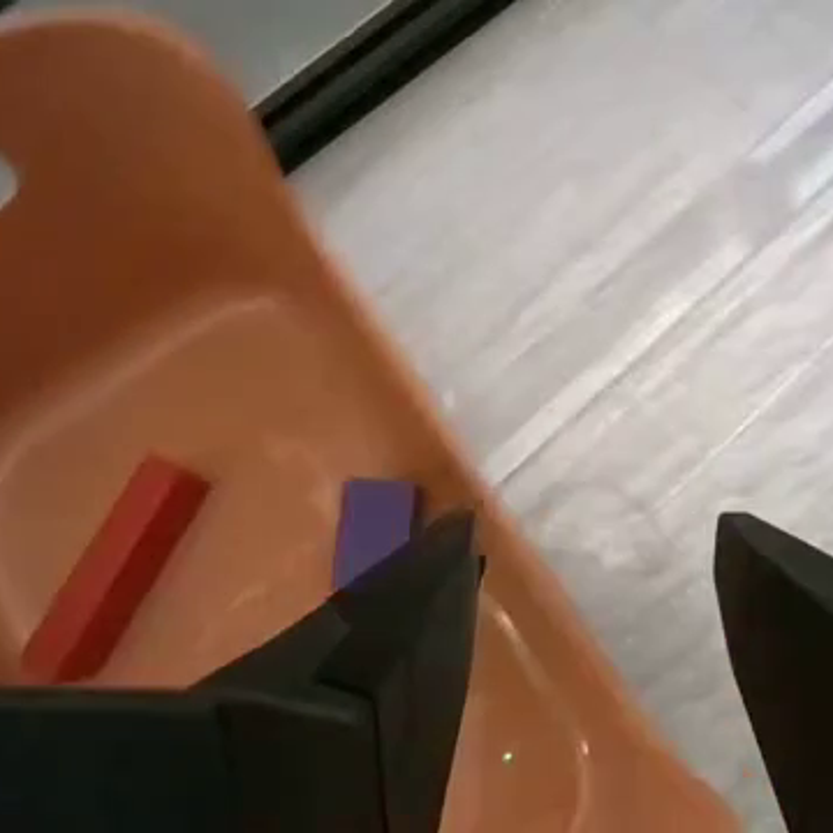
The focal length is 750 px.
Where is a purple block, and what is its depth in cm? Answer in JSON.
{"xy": [380, 500], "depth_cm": 25.1}
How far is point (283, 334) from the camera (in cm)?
28.0
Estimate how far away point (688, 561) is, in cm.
25.6
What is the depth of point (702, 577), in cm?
25.5
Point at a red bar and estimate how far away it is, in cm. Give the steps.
Location: (68, 649)
Opposite edges: (81, 557), (144, 595)
Span in pixels = √((144 - 81)² + (595 - 557)²) = 74 px
Physical span ≈ 2.5 cm
Distance from the camera = focal length × physical span / span in pixels = 750 × 2.5 / 74 = 25.3 cm
